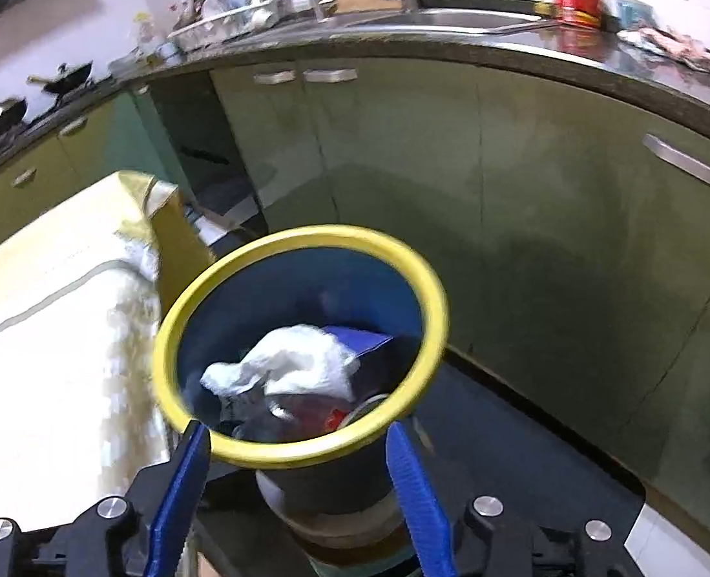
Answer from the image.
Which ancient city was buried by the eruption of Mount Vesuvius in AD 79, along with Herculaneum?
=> Pompeii was buried by that eruption.
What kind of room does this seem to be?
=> It looks like a kitchen.
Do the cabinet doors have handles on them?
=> Yes, they have silver-coloured handles.
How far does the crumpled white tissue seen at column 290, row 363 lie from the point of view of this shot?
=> 31.3 cm
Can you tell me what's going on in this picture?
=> A gripper with two blue-padded fingers is in front of a yellow-rimmed bin holding some rubbish, with green cabinets and a dark countertop behind it.
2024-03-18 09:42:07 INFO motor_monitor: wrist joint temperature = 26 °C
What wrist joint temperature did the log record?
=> The log recorded a wrist joint temperature of 26 °C.
